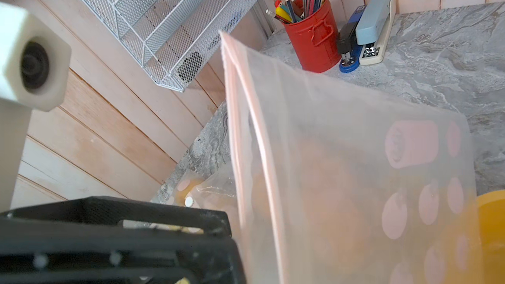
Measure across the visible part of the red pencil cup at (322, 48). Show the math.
True span ~ 11.0 cm
Edge pixels: (308, 16), (331, 67)
Span in the image = sqrt((331 - 308)**2 + (67 - 16)**2) = 56 px
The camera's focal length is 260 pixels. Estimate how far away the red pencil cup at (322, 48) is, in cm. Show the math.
Distance from the camera = focal length * true span / span in the image = 260 * 11.0 / 56 = 51.1 cm
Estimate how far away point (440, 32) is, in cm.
44.7
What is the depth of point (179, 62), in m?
0.534
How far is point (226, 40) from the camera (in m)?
0.095
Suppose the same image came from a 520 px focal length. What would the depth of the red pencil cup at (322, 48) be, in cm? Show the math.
Distance from the camera = focal length * true span / span in the image = 520 * 11.0 / 56 = 102.1 cm
